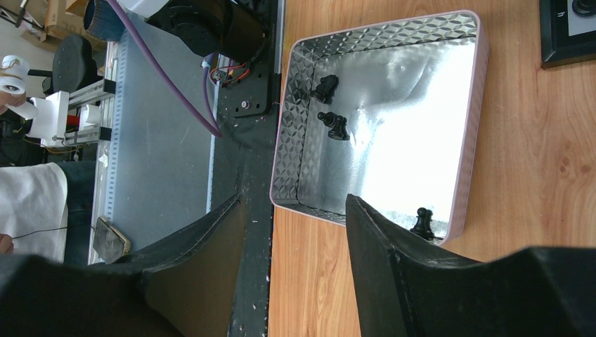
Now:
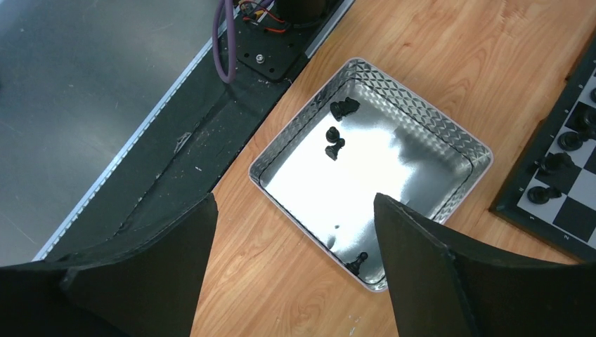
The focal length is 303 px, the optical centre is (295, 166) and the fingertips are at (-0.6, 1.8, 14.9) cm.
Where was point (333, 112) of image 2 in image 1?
[319, 100]
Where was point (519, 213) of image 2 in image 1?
[581, 41]
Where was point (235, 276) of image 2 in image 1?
[327, 298]
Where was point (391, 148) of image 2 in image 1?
[390, 89]
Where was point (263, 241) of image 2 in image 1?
[332, 253]
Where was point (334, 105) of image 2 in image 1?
[313, 94]
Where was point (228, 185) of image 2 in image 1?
[281, 220]
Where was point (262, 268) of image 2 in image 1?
[344, 279]
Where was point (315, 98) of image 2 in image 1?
[289, 101]
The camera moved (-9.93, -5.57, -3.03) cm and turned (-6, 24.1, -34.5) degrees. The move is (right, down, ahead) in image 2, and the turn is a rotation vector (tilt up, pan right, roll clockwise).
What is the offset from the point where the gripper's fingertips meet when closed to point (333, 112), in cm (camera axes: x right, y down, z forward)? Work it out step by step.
Same point in image 1: (319, 100)
Lens distortion: small
With the camera's turn undone = (319, 100) rotated by (6, -24.1, 34.5) degrees = (241, 53)
Disparity in x = 241 - 333 = -92 px
Pixels from centre = 241 - 295 = -54 px
Depth = (focal length · move right - pixels from centre · move ahead) / disparity = (303 · (-9.93) - (-54) · (-3.03)) / (-92) = (-3008.79 - 163.62) / (-92) = -3172.41 / (-92) = 34.5 cm
Right of the camera = (x - centre x) · depth / focal length = (333 - 295) · 34.5 / 303 = 4.3 cm
Down from the camera = (y - centre y) · depth / focal length = (112 - 166) · 34.5 / 303 = -6.1 cm
Offset = (right, down, depth) - fingertips = (4.3, -6.1, 34.5) - (-0.6, 1.8, 14.9) = (4.9, -7.9, 19.6) cm
Would the fingertips close on that exact spot? no
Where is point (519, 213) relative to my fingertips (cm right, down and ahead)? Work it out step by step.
Same point in image 1: (581, 41)
Lens distortion: small
With the camera's turn undone = (581, 41) rotated by (6, -24.1, 34.5) degrees = (430, 153)
Disparity in x = 430 - 519 = -89 px
Pixels from centre = 430 - 295 = 135 px
Depth = (focal length · move right - pixels from centre · move ahead) / disparity = (303 · (-9.93) - 135 · (-3.03)) / (-89) = (-3008.79 - (-409.05)) / (-89) = -2599.74 / (-89) = 29.2 cm
Right of the camera ≈ 21.9 cm
Down from the camera ≈ 4.5 cm
Offset = (right, down, depth) - fingertips = (21.9, 4.5, 29.2) - (-0.6, 1.8, 14.9) = (22.5, 2.7, 14.3) cm
Would the fingertips close on that exact spot? no
